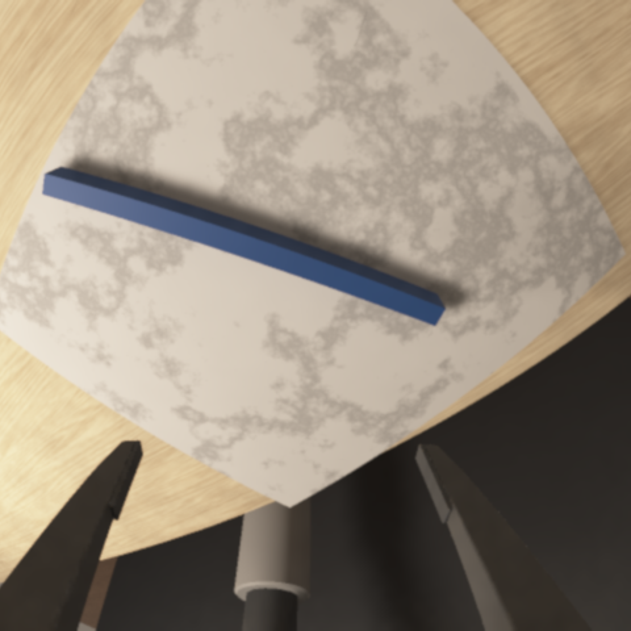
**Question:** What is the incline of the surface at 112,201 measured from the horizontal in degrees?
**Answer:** 1 degree

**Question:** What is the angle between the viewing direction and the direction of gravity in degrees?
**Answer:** 32 degrees

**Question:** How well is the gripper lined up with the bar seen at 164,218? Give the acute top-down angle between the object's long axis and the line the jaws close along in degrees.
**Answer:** 18 degrees

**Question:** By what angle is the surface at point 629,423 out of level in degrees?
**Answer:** 90 degrees

